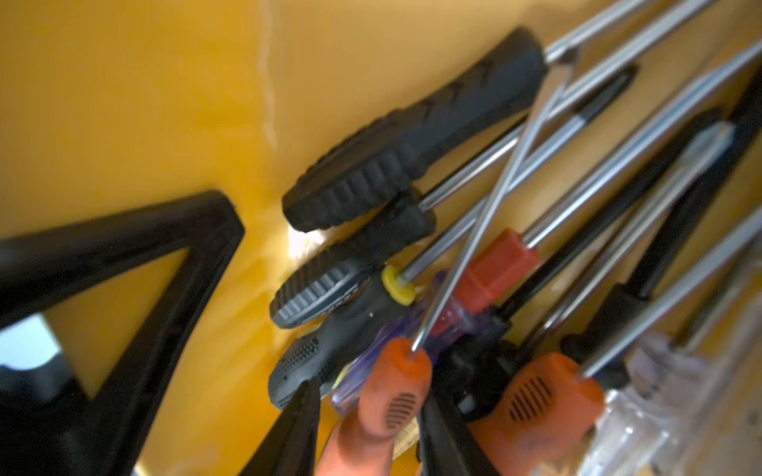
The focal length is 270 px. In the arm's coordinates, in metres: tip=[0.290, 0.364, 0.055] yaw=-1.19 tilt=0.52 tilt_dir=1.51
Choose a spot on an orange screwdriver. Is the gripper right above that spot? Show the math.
Orange screwdriver: pixel (391, 396)
Where the gripper would land: (372, 393)
Error right in the picture ≈ 0.012 m
Error up in the picture ≈ 0.013 m
Picture right, in the arm's axes = (cos(yaw), sin(yaw)) = (cos(-1.19), sin(-1.19)) = (0.372, -0.928)
Picture up, in the arm's axes = (-sin(yaw), cos(yaw)) = (0.928, 0.372)
Move = error right × picture right + error up × picture up = 0.012 × (0.372, -0.928) + 0.013 × (0.928, 0.372) = (0.017, -0.006) m
Goal = tip + move = (0.290, 0.364) + (0.017, -0.006) = (0.307, 0.358) m
Distance to move = √(0.017² + (-0.006)²) = 0.018 m
Lined up (within 0.02 m)? 0.018 < 0.02, so yes
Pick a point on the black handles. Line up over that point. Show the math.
Black handles: pixel (412, 136)
Where the gripper would land: (372, 393)
Error right in the picture ≈ 0.012 m
Error up in the picture ≈ 0.080 m
Picture right, in the arm's axes = (cos(yaw), sin(yaw)) = (cos(-1.19), sin(-1.19)) = (0.372, -0.928)
Picture up, in the arm's axes = (-sin(yaw), cos(yaw)) = (0.928, 0.372)
Move = error right × picture right + error up × picture up = 0.012 × (0.372, -0.928) + 0.080 × (0.928, 0.372) = (0.079, 0.019) m
Goal = tip + move = (0.290, 0.364) + (0.079, 0.019) = (0.369, 0.383) m
Distance to move = √(0.079² + 0.019²) = 0.081 m
Lined up before the move (within 0.02 m)? 0.081 ≥ 0.02, so no
